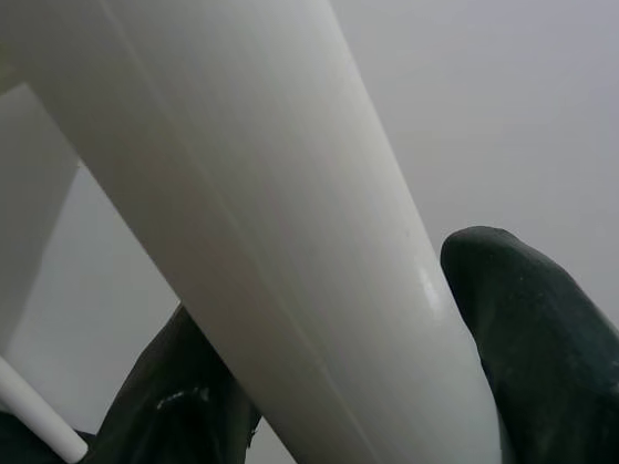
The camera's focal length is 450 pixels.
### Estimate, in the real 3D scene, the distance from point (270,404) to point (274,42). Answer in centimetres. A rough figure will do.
Roughly 5 cm.

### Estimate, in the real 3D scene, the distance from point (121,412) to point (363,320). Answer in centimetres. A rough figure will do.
Roughly 4 cm.

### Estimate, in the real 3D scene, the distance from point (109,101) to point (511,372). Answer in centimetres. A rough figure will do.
Roughly 7 cm.

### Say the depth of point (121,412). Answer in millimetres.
Roughly 62 mm.

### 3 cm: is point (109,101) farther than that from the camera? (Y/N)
Y.

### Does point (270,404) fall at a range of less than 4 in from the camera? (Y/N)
Y.

